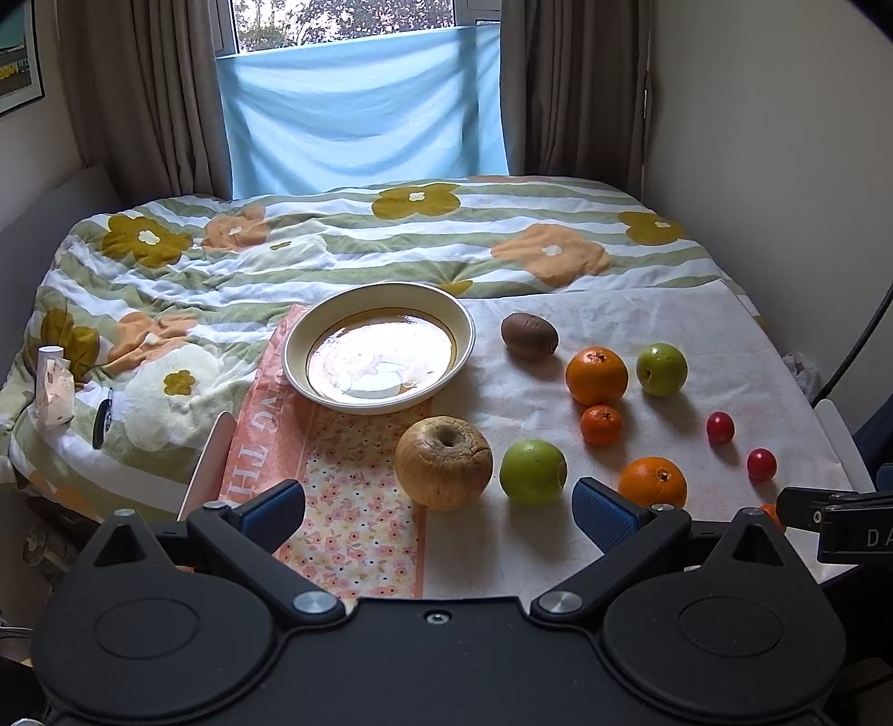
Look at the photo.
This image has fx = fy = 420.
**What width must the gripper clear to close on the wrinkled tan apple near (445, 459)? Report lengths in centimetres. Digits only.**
7.0

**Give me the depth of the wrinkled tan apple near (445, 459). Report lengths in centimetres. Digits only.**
28.2

